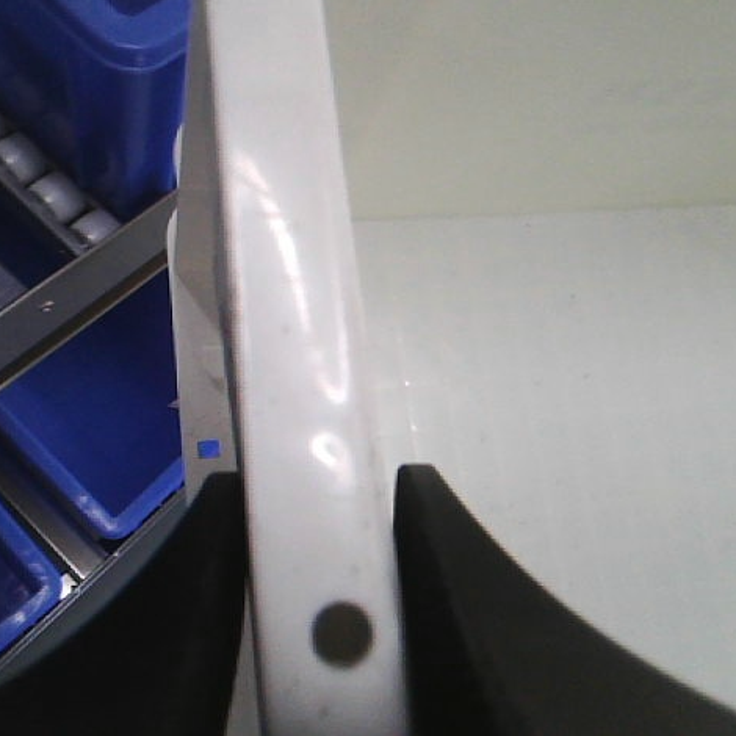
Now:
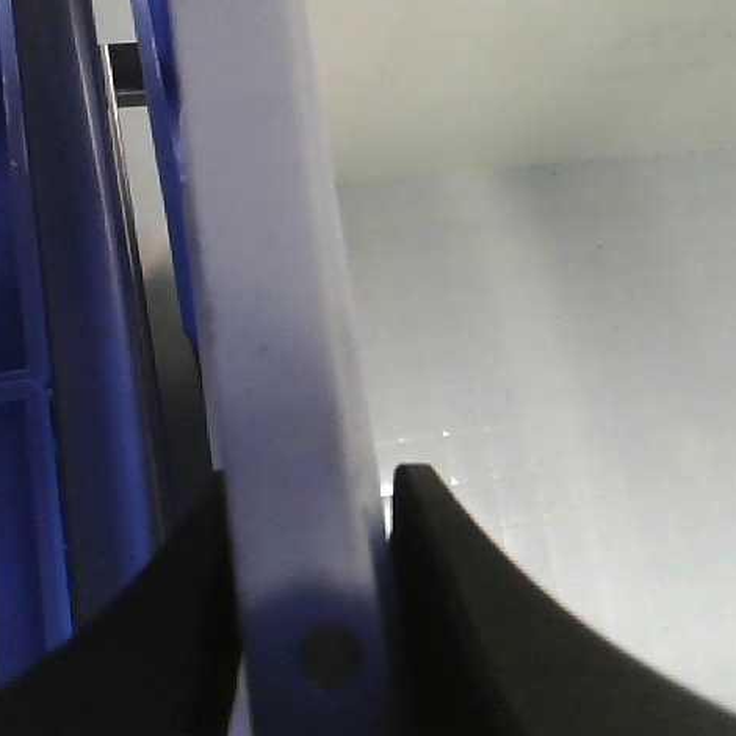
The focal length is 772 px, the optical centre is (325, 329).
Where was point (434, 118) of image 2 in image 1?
[413, 184]
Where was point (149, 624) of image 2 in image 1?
on the gripper
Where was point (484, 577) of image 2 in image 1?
on the gripper
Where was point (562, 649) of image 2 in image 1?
on the gripper
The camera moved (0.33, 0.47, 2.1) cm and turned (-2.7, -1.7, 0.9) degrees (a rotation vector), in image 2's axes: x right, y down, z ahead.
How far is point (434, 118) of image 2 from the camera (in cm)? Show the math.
Same point in image 1: (413, 184)
Lens distortion: small
Without the rotation = (413, 184) rotated by (2.7, 1.7, -0.9) degrees = (435, 144)
Shift in y = 144 - 118 = 26 px
Pixels from centre = 144 - 329 = -185 px
Depth = (focal length × move down - pixels from centre × move ahead) / shift = (772 × 0.47 - (-185) × 2.1) / 26 = (362.84 - (-388.5)) / 26 = 751.34 / 26 = 28.9 cm
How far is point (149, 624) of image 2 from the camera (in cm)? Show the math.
Same point in image 1: it moves with the camera, so can't triangulate
Estimated depth ≈ 7.7 cm
